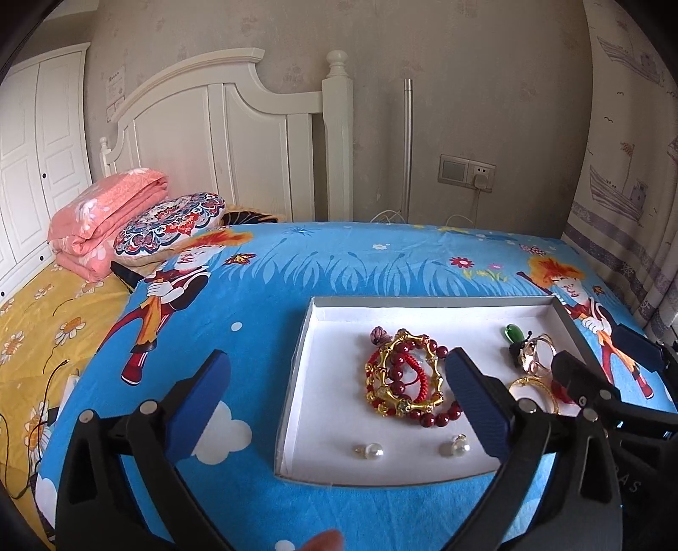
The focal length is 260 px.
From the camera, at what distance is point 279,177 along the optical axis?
2.630ft

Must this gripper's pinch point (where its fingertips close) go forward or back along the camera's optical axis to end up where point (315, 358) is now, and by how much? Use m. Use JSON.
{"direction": "forward", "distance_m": 0.091}

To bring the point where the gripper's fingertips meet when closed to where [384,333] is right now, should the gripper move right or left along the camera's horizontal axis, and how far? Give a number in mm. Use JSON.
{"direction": "right", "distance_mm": 42}

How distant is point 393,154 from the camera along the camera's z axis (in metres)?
0.706

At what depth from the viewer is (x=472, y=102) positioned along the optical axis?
0.545m

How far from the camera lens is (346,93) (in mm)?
588

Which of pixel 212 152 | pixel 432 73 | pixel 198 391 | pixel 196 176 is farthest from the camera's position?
pixel 196 176

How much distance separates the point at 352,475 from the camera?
5.53 inches

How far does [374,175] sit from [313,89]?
0.343 metres

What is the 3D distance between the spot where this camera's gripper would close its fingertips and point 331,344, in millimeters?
107

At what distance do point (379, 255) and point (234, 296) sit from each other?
0.209 meters

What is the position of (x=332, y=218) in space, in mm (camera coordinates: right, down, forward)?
(-19, -191, 809)

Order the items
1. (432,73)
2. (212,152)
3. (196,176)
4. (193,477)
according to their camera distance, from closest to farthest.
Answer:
(193,477) < (432,73) < (212,152) < (196,176)

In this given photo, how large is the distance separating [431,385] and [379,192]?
69.1 centimetres

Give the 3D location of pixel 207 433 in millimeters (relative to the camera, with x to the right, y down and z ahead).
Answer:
(-103, 122, 161)

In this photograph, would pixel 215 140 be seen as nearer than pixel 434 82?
No

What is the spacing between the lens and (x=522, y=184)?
61.8 cm

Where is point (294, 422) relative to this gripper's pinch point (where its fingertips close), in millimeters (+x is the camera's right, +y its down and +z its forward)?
(-31, 67, 34)

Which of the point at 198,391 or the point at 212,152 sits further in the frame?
the point at 212,152

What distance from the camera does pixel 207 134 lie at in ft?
2.528

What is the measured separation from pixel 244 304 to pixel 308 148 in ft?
1.993

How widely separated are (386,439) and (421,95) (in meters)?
0.790

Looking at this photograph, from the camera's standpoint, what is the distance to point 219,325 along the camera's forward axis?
262mm

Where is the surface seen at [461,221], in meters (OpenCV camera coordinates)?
(0.388, -0.183, 0.748)

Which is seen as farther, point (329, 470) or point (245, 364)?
point (245, 364)

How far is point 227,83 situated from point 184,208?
0.472m

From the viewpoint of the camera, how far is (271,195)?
33.24 inches
